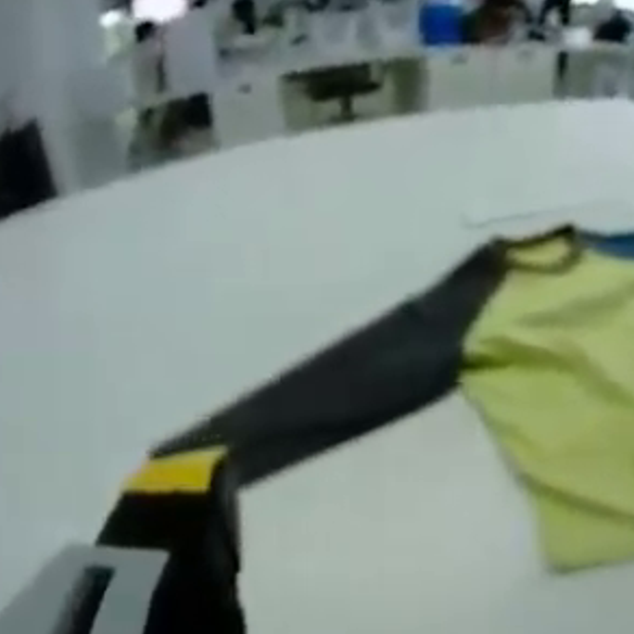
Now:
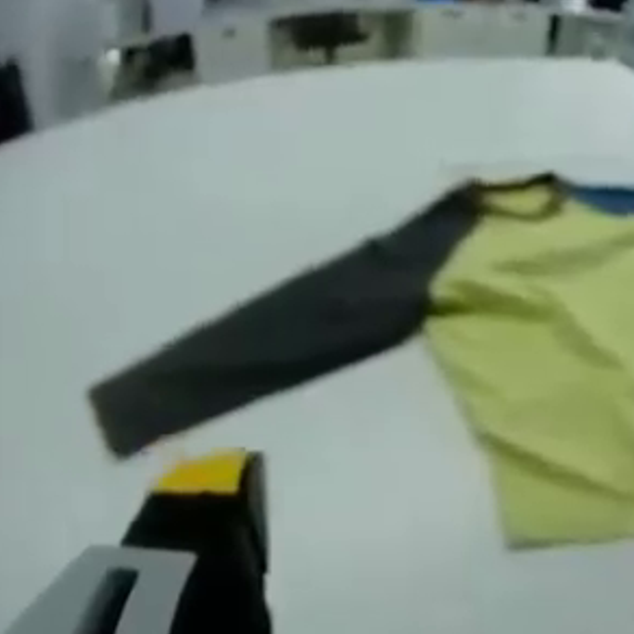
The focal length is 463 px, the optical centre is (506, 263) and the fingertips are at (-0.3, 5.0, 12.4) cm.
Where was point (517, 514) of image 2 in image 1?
[555, 543]
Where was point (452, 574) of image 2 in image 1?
[498, 597]
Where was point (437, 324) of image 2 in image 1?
[472, 379]
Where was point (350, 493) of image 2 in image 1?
[402, 534]
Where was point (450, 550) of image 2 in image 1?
[493, 577]
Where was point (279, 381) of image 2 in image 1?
[328, 439]
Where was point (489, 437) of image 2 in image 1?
[526, 478]
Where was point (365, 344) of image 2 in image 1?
[406, 401]
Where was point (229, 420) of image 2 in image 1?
[283, 476]
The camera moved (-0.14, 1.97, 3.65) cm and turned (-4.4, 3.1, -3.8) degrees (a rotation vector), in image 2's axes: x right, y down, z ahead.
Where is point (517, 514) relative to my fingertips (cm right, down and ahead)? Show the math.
Match in image 1: (555, 543)
Lens distortion: too large to triangulate
Depth ≈ 26.5 cm
Right of the camera ≈ 0.7 cm
Down from the camera ≈ 16.0 cm
Offset = (right, down, depth) - fingertips = (0.7, 16.0, 26.5) - (-0.3, 5.0, 12.4) = (1.0, 11.0, 14.1) cm
Between the fingers? no
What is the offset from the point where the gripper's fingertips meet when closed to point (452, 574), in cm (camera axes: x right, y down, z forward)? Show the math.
Match in image 1: (498, 597)
Lens distortion: too large to triangulate
Depth ≈ 23.1 cm
Right of the camera ≈ -3.2 cm
Down from the camera ≈ 18.6 cm
Offset = (right, down, depth) - fingertips = (-3.2, 18.6, 23.1) - (-0.3, 5.0, 12.4) = (-2.9, 13.6, 10.7) cm
Between the fingers? no
